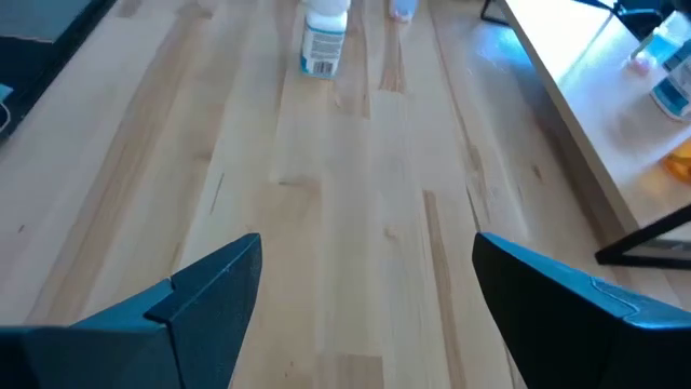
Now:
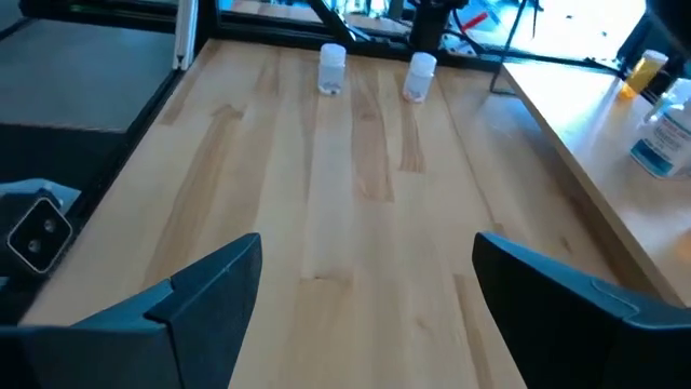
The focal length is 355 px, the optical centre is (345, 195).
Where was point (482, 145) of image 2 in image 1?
[466, 71]
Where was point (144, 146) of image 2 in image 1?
[96, 38]
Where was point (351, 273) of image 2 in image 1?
[320, 183]
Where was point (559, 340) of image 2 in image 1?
on the gripper
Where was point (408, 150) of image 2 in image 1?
[389, 69]
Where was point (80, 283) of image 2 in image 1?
[23, 174]
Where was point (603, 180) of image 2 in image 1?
[582, 110]
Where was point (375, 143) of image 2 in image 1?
[354, 58]
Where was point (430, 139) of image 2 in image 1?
[413, 60]
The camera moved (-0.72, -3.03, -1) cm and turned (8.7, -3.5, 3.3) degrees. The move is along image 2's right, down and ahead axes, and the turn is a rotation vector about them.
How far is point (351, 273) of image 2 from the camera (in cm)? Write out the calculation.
In image 1: (320, 183)
Lens distortion: small
Corrected for the turn = (320, 183) rotated by (-8.7, 3.5, -3.3) degrees = (343, 238)
Shift in y = 238 − 273 = -35 px
Pixels from centre = 238 − 195 = 43 px
Depth = (focal length × move down − pixels from centre × move ahead) / shift = (355 × (-3.03) − 43 × (-1)) / (-35) = (-1075.65 − (-43)) / (-35) = -1032.65 / (-35) = 29.5 cm
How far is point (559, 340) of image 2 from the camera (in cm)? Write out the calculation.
In image 1: it moves with the camera, so can't triangulate
Depth by eye ≈ 7.2 cm
